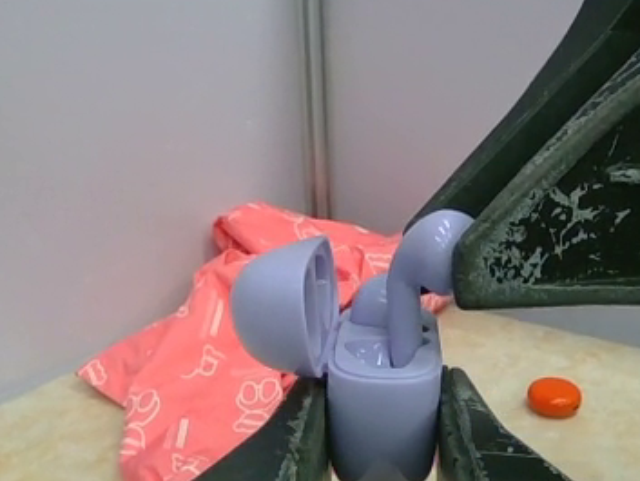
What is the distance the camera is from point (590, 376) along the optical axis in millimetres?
675

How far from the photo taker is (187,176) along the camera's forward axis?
33.07 inches

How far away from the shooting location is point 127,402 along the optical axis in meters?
0.619

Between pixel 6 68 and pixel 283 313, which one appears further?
pixel 6 68

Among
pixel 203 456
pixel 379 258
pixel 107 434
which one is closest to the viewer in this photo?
pixel 203 456

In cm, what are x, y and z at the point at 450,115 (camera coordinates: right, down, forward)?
(15.9, -15.0, 85.8)

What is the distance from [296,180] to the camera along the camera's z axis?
3.244 ft

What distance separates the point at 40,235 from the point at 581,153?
0.667 meters

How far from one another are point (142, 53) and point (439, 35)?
0.336 meters

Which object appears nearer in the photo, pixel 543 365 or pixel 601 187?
pixel 601 187

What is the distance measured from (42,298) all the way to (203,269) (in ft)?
0.543

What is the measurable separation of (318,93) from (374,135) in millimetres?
97

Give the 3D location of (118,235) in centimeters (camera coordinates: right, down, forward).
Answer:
(-21.3, -0.4, 77.8)

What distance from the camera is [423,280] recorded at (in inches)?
4.93

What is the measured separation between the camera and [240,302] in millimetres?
124

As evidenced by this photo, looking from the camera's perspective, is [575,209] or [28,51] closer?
[575,209]

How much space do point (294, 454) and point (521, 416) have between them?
567 mm

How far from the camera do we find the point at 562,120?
0.138m

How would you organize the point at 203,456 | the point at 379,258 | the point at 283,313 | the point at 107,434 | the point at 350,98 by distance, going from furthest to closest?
the point at 350,98
the point at 379,258
the point at 107,434
the point at 203,456
the point at 283,313

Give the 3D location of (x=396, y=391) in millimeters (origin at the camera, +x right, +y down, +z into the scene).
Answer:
(12, 25, 113)

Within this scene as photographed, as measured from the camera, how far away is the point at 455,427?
0.108m

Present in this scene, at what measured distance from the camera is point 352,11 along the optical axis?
90.8cm

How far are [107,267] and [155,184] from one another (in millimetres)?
105
